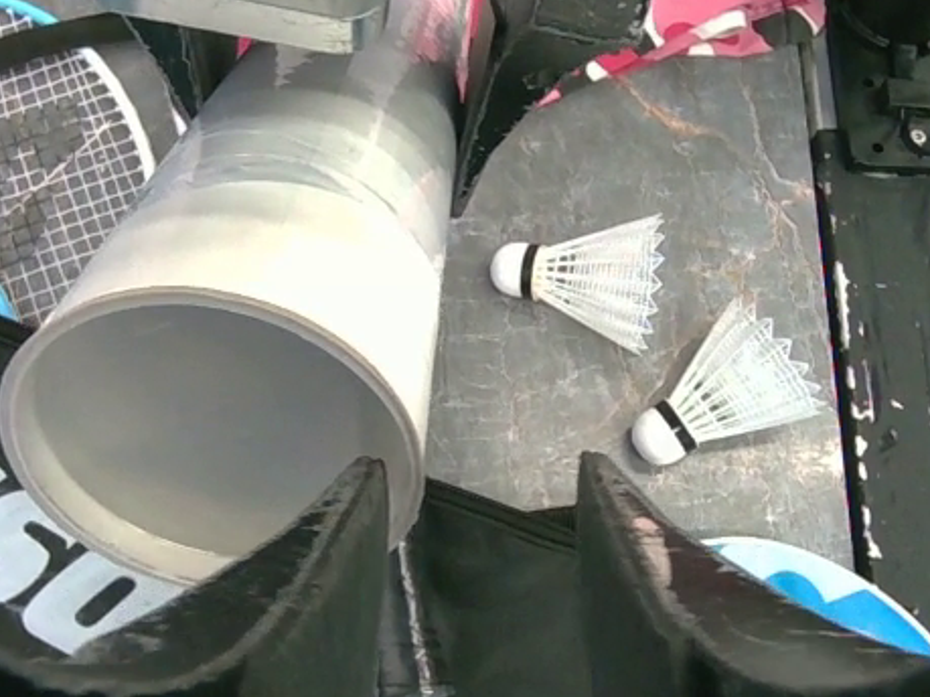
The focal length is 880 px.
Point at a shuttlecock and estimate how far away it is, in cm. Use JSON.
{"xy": [588, 276], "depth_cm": 40.9}
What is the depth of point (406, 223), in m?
0.17
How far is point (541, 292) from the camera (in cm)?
41.1
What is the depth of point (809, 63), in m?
0.48
